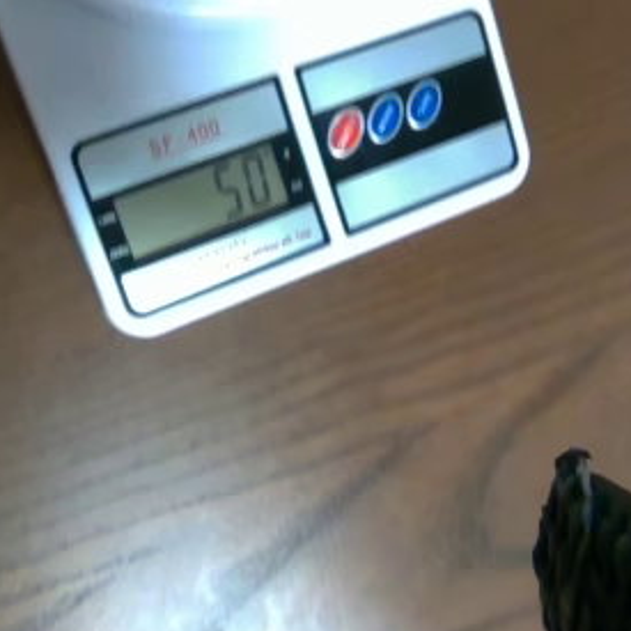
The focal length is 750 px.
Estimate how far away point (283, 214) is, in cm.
23.1
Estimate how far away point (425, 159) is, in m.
0.241
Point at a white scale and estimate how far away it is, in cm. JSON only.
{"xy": [271, 99], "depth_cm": 22.8}
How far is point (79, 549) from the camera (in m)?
0.232
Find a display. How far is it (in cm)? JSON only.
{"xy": [226, 191], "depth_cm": 22.7}
